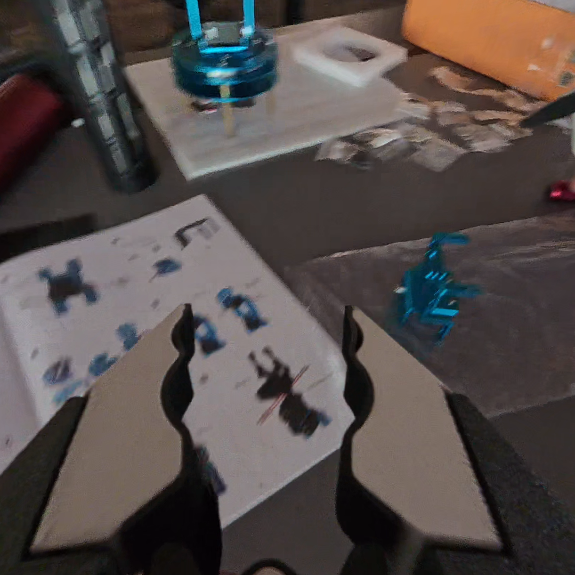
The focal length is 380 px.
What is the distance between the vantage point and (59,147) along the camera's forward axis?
1.507 feet

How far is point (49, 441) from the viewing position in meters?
0.07

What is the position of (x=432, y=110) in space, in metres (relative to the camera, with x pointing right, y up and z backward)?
(0.181, 0.214, -0.530)

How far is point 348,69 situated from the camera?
55.2 cm

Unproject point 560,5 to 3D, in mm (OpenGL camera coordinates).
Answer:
(362, 364, -589)

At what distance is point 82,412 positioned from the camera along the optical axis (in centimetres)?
8.0

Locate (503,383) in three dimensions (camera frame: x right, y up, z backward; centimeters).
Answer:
(15.7, -7.4, -27.5)

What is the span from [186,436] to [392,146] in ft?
1.50

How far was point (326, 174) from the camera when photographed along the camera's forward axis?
1.437 ft

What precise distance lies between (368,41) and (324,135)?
0.24 meters

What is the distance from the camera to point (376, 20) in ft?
2.37

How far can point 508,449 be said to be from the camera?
75 mm

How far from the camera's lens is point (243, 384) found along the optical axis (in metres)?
0.27

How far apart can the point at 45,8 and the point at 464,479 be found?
1.263 feet

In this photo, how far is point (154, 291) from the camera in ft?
1.05
